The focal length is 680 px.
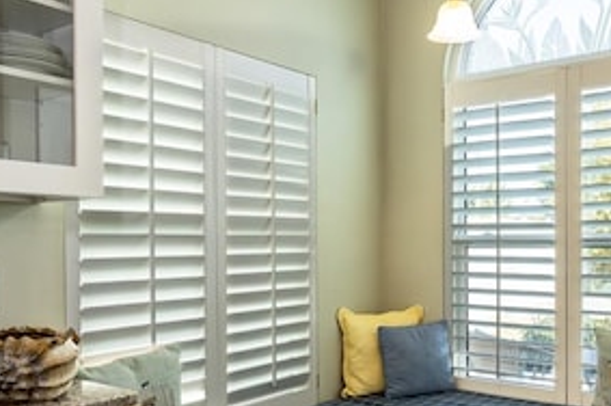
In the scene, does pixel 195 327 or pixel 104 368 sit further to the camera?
pixel 195 327

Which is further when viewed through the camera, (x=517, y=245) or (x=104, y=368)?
(x=517, y=245)

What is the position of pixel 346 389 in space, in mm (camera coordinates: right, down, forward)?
(208, 922, 3260)

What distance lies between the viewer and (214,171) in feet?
8.87

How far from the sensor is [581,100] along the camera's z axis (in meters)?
2.98

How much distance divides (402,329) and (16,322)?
5.89ft

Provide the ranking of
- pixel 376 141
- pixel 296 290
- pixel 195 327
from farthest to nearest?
pixel 376 141 > pixel 296 290 > pixel 195 327

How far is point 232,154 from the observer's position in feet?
9.15

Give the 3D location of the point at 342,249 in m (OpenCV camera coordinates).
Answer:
(0.19, 0.24, 3.39)

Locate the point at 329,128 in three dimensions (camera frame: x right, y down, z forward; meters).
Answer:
(0.13, -0.36, 3.35)

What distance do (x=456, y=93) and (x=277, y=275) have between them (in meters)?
1.33

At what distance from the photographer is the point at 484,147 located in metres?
3.30

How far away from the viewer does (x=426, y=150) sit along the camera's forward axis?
3.52 meters

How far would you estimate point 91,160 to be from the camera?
2009mm

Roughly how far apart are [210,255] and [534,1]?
1973mm

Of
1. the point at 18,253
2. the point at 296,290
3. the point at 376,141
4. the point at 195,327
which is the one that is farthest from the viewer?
the point at 376,141

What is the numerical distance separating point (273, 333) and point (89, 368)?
954 mm

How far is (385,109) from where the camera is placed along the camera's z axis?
3.71 meters

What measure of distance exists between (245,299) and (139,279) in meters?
0.54

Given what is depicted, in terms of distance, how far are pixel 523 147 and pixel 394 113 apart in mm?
789

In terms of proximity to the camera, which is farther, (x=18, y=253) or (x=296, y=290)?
(x=296, y=290)

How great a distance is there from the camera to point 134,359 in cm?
225

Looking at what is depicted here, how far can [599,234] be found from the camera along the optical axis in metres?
2.89
